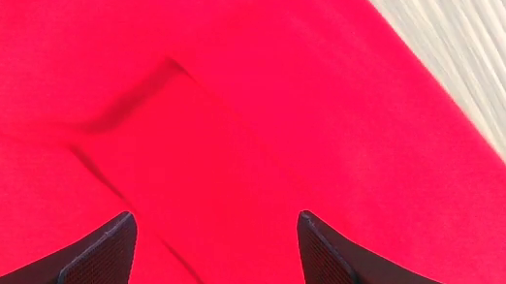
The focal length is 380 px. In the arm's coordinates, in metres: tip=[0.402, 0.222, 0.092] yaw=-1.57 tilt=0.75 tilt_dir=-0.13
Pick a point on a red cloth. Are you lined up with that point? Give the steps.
Red cloth: pixel (210, 85)
Going straight down, the gripper lands at: (204, 187)
Error right in the image ≈ 0.005 m
Error up in the image ≈ 0.057 m
Image right, in the arm's axes = (cos(yaw), sin(yaw)) = (cos(-1.57), sin(-1.57)) = (0.001, -1.000)
Image up, in the arm's axes = (-sin(yaw), cos(yaw)) = (1.000, 0.001)
Move = error right · image right + error up · image up = 0.005 · (0.001, -1.000) + 0.057 · (1.000, 0.001) = (0.057, -0.005) m
Goal = tip + move = (0.402, 0.222) + (0.057, -0.005) = (0.459, 0.217) m
Length of the move = √(0.057² + (-0.005)²) = 0.057 m
Lined up (within 0.02 m)? 0.057 ≥ 0.02, so no
